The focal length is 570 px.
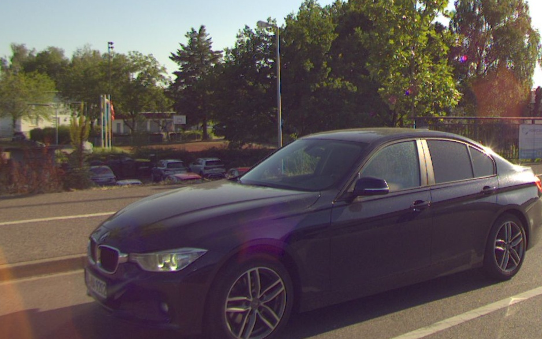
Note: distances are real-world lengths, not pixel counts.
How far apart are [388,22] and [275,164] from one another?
9.96 metres

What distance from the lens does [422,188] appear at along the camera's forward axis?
4.69 meters

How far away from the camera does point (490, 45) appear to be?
1973 inches

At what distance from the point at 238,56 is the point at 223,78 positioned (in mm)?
2694

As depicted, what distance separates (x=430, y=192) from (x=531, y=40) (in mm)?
50235

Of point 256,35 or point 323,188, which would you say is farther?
point 256,35

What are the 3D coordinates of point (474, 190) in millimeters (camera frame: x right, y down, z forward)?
(1840, 191, 5037)

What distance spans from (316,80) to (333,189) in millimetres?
36424

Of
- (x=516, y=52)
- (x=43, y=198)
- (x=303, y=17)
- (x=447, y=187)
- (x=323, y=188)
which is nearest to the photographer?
(x=323, y=188)

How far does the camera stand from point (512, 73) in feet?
160

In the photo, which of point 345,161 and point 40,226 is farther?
point 40,226

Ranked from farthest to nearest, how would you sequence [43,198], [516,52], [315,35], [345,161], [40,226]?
[516,52], [315,35], [43,198], [40,226], [345,161]

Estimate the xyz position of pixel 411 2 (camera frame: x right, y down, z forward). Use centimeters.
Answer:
(367, -418, 1435)

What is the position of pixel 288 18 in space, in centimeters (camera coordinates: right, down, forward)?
(139, -1110, 4340)

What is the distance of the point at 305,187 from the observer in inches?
175

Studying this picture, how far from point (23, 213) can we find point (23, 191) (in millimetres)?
2496

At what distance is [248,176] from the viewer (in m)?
5.31

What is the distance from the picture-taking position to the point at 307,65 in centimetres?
3924

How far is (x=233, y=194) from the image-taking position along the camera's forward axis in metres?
4.50

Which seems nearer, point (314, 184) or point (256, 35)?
point (314, 184)

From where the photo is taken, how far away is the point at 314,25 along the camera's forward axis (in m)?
41.2

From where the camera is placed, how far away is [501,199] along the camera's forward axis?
5185mm

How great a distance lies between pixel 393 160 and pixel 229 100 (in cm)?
4363
